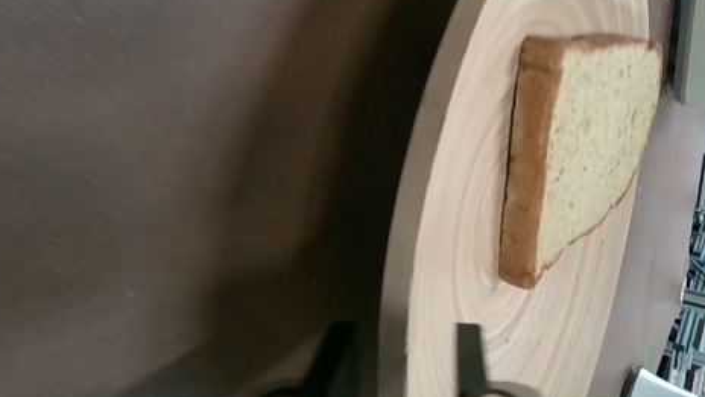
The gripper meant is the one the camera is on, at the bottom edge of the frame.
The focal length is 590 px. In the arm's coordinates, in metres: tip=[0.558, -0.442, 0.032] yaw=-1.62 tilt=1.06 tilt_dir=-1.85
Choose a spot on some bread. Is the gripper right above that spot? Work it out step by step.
Bread: pixel (573, 152)
Going straight down, the gripper lands at: (405, 380)
Offset right in the picture ≈ 0.153 m
Offset up in the picture ≈ 0.027 m
Picture right, in the arm's axes = (cos(yaw), sin(yaw)) = (cos(-1.62), sin(-1.62)) = (-0.049, -0.999)
Picture up, in the arm's axes = (-sin(yaw), cos(yaw)) = (0.999, -0.049)
Move = offset right · picture right + offset up · picture up = 0.153 · (-0.049, -0.999) + 0.027 · (0.999, -0.049) = (0.019, -0.154) m
New position = tip + move = (0.558, -0.442) + (0.019, -0.154) = (0.577, -0.596) m
Distance to move = √(0.019² + (-0.154)²) = 0.155 m
Lined up (within 0.02 m)? 0.155 ≥ 0.02, so no
